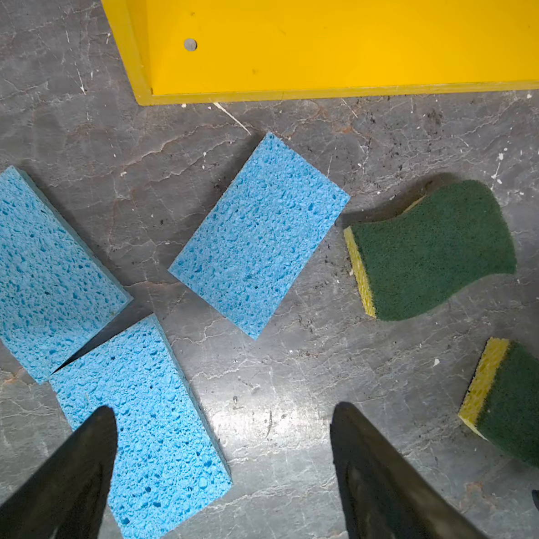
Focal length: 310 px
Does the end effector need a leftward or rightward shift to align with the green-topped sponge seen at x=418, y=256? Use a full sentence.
The side of the gripper that the green-topped sponge seen at x=418, y=256 is on is the right.
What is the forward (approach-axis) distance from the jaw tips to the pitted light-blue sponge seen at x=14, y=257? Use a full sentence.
The fingertips would draw level with the pitted light-blue sponge seen at x=14, y=257 after a forward move of 119 mm.
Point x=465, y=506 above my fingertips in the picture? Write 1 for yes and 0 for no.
0.
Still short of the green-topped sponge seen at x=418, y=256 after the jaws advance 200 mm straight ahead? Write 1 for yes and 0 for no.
0
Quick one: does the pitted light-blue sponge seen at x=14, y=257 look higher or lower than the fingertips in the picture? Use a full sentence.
The pitted light-blue sponge seen at x=14, y=257 is higher in the picture.
